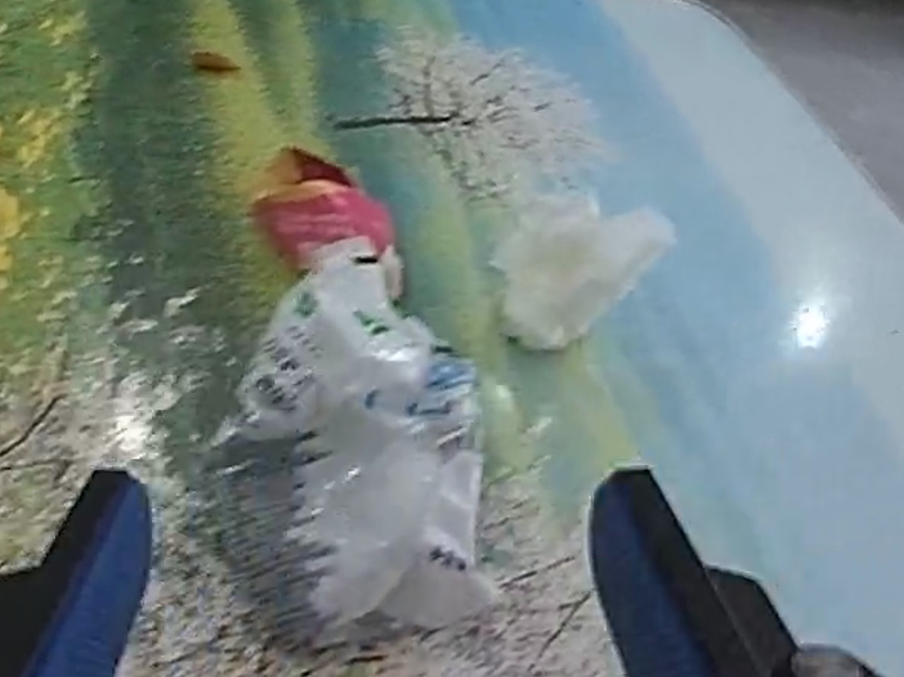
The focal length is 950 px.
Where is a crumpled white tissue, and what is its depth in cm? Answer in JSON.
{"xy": [574, 267], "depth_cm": 29.2}
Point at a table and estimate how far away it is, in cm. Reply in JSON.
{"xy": [878, 375], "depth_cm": 31.1}
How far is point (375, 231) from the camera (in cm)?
29.5
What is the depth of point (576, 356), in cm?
30.0
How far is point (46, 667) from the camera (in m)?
0.08
